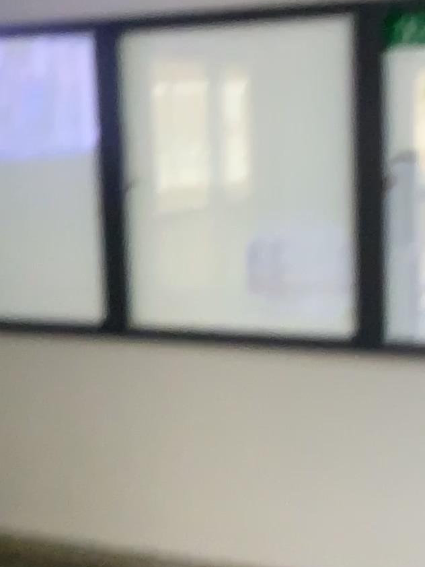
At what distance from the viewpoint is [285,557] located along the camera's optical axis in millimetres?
3817

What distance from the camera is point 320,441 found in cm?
370

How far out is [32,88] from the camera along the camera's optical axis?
403 centimetres

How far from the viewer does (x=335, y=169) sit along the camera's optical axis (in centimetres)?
353

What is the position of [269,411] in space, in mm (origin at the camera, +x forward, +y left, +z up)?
(3771, -200, -443)

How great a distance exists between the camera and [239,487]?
387 cm

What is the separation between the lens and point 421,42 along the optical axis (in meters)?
3.32

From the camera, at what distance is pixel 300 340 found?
3.66 meters

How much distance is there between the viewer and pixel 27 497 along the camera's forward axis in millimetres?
4303

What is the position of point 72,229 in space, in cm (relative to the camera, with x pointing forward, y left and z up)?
(404, 51, 20)

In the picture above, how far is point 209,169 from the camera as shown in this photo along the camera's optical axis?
12.3 feet
